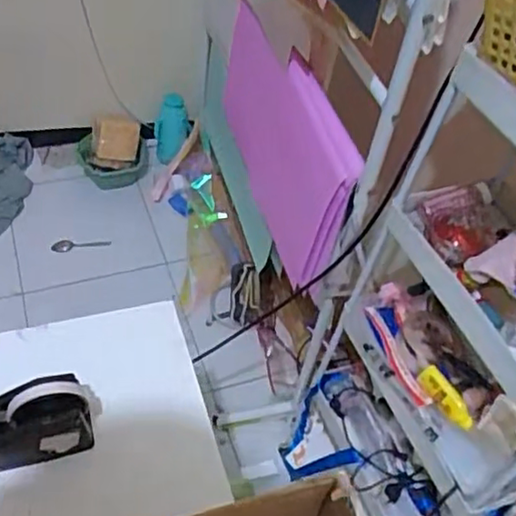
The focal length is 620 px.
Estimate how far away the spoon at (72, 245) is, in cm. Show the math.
Edges: (51, 246), (109, 245)
Physical span across the line of sight: about 17.1 cm
Apparent span = sqrt((109 - 51)^2 + (246 - 245)^2) = 58 px
Depth = focal length * physical span / apparent span = 620 * 17.1 / 58 = 182.8 cm
